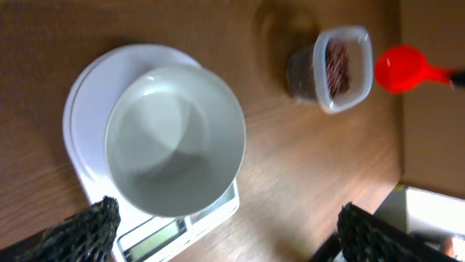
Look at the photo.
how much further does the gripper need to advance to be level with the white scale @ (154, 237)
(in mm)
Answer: roughly 98 mm
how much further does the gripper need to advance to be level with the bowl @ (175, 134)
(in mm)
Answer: roughly 129 mm
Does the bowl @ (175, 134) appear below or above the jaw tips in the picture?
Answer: above
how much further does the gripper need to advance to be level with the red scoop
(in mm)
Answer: roughly 249 mm
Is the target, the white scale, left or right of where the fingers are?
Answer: left
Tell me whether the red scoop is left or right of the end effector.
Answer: right
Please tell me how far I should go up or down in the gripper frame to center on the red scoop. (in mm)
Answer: 9 mm up
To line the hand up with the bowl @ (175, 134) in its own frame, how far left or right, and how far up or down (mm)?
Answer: 54 mm left, then 29 mm down
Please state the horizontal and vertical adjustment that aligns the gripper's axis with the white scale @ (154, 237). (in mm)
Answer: 81 mm left, then 132 mm down
